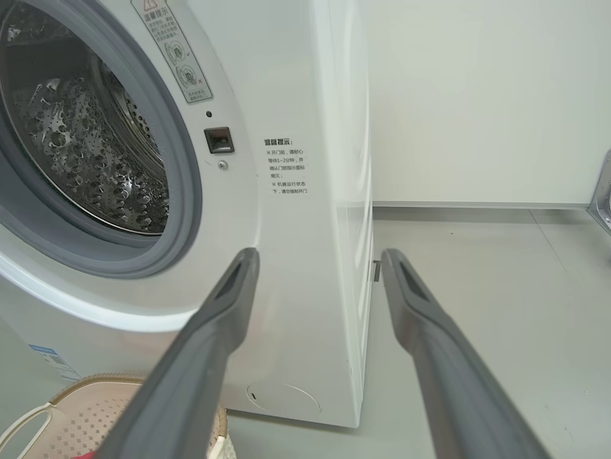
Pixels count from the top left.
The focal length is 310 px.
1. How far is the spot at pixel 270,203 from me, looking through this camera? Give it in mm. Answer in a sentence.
In camera coordinates, the spot at pixel 270,203 has a depth of 273 mm.
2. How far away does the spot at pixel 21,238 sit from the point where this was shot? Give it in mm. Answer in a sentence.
Seen from the camera, the spot at pixel 21,238 lies at a depth of 406 mm.
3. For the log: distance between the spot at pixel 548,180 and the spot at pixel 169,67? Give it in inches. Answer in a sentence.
The spot at pixel 548,180 and the spot at pixel 169,67 sit about 38.5 in from each other.
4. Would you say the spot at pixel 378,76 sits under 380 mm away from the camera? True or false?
False.
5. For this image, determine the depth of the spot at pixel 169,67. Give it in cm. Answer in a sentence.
The estimated depth of the spot at pixel 169,67 from the camera is 25.3 cm.
